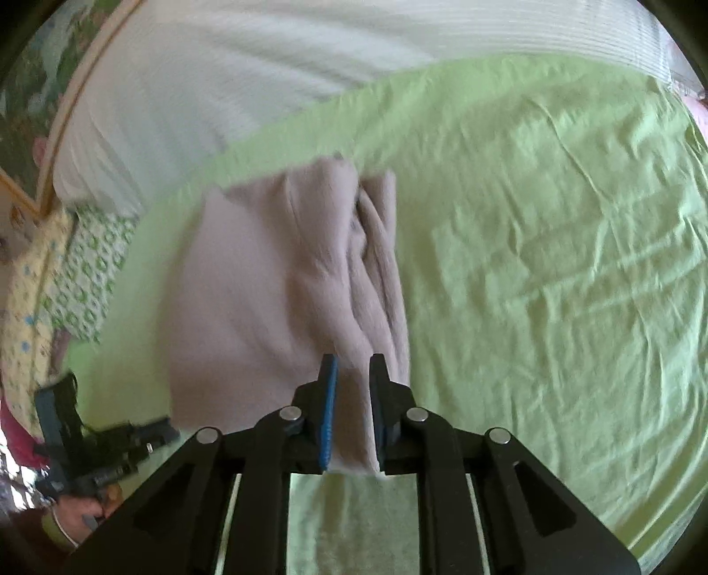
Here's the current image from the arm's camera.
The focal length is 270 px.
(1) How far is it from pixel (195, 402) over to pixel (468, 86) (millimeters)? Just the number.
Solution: 443
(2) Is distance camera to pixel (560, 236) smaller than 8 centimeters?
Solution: Nope.
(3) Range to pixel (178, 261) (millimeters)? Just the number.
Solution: 351
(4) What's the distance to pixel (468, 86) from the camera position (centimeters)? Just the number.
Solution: 24.1
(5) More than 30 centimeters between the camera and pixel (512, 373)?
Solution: Nope.
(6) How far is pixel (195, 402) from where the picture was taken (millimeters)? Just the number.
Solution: 182
